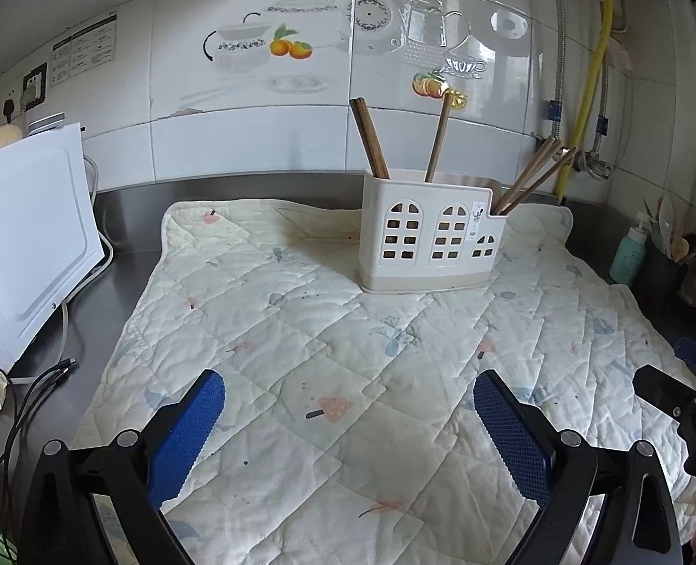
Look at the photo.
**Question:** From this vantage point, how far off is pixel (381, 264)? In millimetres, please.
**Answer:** Roughly 367mm.

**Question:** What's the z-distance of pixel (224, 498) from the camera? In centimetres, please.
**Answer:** Its depth is about 15.8cm.

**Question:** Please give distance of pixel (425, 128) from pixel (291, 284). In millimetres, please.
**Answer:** Around 331mm.

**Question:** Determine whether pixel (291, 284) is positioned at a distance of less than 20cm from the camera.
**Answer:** no

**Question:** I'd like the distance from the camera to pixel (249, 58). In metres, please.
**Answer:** 0.362m.

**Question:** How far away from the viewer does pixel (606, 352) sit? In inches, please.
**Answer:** Close to 11.3in.

